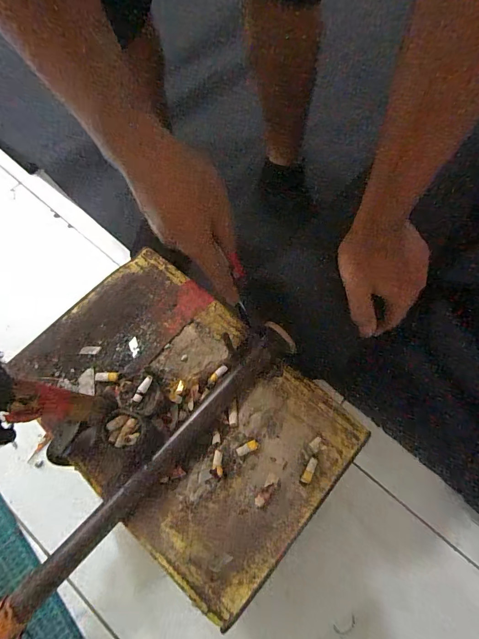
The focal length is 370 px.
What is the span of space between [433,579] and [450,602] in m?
0.033

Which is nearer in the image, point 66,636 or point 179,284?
point 179,284

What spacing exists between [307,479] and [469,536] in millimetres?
364

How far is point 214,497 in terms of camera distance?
357 millimetres

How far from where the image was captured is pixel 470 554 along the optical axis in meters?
0.532

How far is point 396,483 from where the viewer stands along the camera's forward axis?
1.858 ft

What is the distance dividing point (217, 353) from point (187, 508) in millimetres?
157

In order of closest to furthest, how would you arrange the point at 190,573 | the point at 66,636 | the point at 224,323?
the point at 190,573
the point at 224,323
the point at 66,636

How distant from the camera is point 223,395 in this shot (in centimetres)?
39.7

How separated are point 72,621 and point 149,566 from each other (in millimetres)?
137

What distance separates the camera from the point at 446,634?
1.641 ft

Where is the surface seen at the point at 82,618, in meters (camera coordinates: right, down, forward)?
(-0.217, 0.412, 0.506)

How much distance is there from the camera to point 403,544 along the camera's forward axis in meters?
0.538

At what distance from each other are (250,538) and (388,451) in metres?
0.327

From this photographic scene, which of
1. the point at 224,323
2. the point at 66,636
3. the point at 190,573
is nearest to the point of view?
the point at 190,573

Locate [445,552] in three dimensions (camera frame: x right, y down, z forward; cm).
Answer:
(30.1, 34.1, 53.6)

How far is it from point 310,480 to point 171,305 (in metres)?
0.241

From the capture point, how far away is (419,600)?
512 mm

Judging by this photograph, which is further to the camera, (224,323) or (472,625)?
(472,625)

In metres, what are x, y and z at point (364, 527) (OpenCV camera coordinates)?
(0.187, 0.309, 0.546)

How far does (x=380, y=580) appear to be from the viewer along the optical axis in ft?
1.712

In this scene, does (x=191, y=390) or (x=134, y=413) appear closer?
(x=134, y=413)

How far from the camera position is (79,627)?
1.646ft
